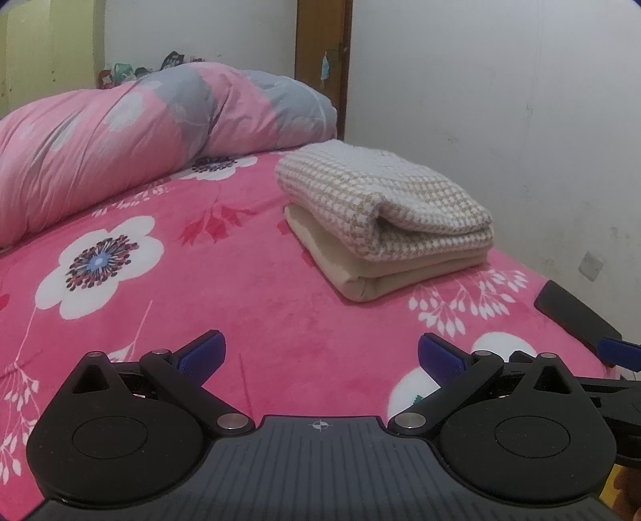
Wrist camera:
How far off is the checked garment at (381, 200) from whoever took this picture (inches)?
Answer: 10.6 inches
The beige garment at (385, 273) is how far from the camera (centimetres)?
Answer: 32.9 centimetres
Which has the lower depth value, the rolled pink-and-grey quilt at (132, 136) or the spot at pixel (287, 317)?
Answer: the spot at pixel (287, 317)
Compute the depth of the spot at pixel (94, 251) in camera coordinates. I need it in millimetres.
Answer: 397 millimetres
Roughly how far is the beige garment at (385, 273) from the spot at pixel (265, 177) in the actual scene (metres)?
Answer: 0.414 metres
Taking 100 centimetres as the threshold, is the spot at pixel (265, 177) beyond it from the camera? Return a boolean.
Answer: false
